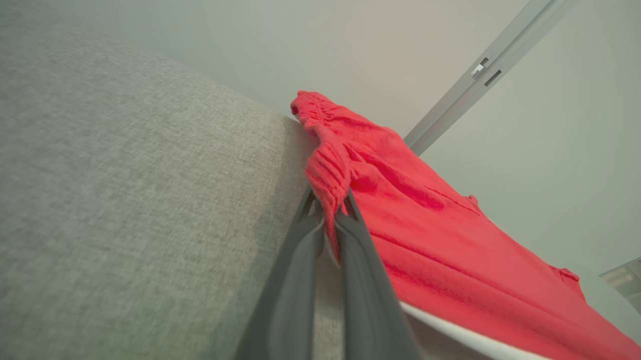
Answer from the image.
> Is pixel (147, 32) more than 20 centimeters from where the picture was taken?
yes
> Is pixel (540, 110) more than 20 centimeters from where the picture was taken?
yes
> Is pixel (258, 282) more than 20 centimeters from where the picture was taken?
no
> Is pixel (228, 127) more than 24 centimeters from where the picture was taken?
no
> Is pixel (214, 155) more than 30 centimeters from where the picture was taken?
no
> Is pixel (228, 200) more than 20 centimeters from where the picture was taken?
no
